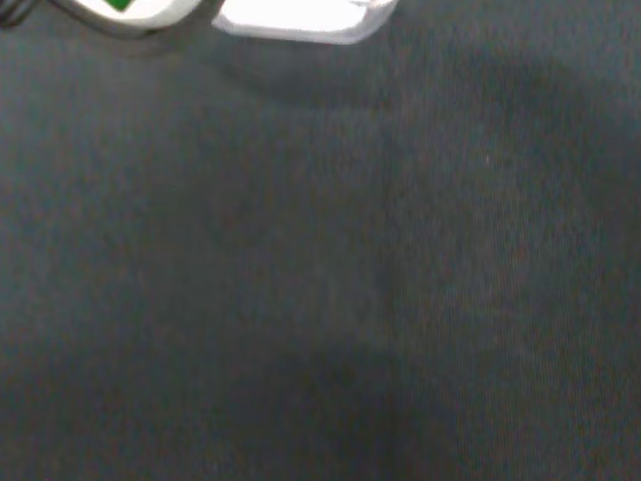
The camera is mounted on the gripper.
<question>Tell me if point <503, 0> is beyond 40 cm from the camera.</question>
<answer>no</answer>
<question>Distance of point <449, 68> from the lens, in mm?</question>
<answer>203</answer>
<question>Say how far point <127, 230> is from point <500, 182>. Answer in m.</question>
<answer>0.096</answer>
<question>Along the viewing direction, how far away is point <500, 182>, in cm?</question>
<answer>18.8</answer>
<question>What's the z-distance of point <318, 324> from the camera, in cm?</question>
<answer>16.9</answer>
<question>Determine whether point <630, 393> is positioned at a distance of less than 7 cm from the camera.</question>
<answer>no</answer>
